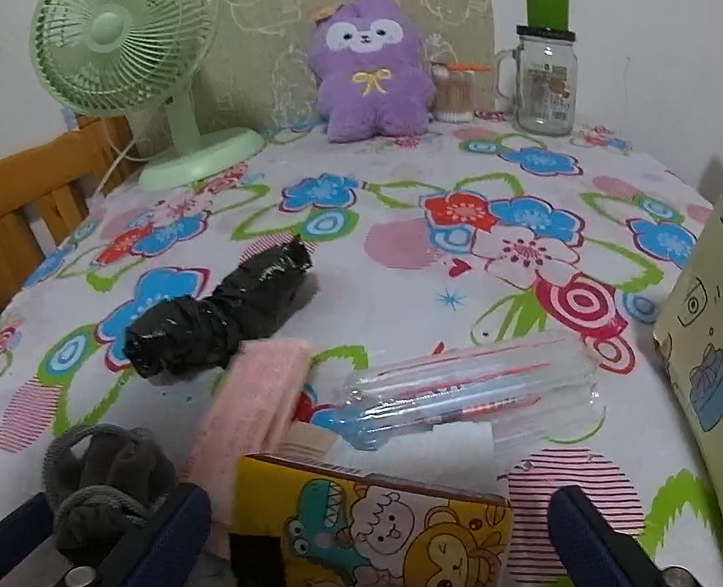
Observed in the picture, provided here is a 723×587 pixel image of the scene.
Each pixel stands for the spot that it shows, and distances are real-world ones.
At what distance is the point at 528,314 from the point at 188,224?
0.290 metres

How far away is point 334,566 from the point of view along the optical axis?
3.46 inches

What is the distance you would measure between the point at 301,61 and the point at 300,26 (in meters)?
0.055

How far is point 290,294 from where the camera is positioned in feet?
0.693

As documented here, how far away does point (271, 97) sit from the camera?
572mm

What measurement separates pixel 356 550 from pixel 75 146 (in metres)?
0.721

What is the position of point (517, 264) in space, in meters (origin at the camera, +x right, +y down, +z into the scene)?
(0.092, -0.020, 0.239)

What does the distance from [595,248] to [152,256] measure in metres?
0.330

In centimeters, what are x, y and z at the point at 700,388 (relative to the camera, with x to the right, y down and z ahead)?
(13.6, 3.1, 12.5)

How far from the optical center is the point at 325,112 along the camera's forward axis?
47.5 cm

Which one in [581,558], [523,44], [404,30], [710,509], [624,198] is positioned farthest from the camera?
[404,30]

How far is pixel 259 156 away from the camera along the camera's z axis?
1.601 ft

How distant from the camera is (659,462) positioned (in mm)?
126

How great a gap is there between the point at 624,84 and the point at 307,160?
1.739ft

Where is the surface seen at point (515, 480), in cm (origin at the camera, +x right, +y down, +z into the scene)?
(5.6, 6.6, 13.3)

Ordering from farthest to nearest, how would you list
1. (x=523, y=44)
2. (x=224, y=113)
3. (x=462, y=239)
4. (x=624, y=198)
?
(x=224, y=113)
(x=523, y=44)
(x=624, y=198)
(x=462, y=239)

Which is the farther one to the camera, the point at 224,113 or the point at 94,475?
the point at 224,113

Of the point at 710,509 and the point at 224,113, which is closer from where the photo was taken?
the point at 710,509

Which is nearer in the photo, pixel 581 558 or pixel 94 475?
pixel 581 558

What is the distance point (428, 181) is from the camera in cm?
35.3

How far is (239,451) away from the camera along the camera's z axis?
5.39 inches

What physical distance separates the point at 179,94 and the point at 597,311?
1.641ft

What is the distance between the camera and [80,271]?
322 mm
